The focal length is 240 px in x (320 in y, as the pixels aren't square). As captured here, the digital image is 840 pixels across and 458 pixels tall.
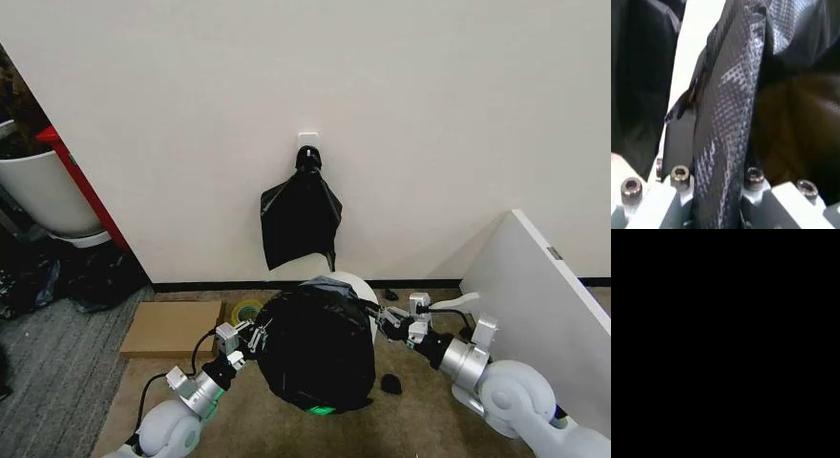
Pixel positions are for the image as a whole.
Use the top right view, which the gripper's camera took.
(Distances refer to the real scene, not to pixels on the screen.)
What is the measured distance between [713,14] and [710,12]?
0.011 meters

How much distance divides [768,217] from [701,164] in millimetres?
28

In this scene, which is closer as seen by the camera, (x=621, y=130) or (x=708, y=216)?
(x=708, y=216)

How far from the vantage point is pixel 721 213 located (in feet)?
0.290

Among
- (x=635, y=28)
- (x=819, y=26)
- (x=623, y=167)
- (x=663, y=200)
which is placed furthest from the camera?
(x=623, y=167)

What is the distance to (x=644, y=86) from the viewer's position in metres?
0.379

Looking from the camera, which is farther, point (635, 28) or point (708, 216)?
point (635, 28)

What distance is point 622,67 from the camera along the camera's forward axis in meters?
0.389

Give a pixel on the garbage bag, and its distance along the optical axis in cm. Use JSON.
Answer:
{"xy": [723, 122], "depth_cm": 9.3}

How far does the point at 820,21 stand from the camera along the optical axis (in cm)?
13.6

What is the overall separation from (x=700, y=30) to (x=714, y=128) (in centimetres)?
47.4

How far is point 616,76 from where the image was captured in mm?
394

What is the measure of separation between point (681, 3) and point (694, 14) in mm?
173

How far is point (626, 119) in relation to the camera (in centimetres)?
41.2

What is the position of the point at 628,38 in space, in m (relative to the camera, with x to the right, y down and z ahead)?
(-0.158, -0.093, 0.373)

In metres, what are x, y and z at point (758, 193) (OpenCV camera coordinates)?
(0.012, 0.024, 0.098)

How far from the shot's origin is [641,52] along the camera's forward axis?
1.210 feet

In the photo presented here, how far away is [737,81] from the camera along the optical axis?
96 millimetres
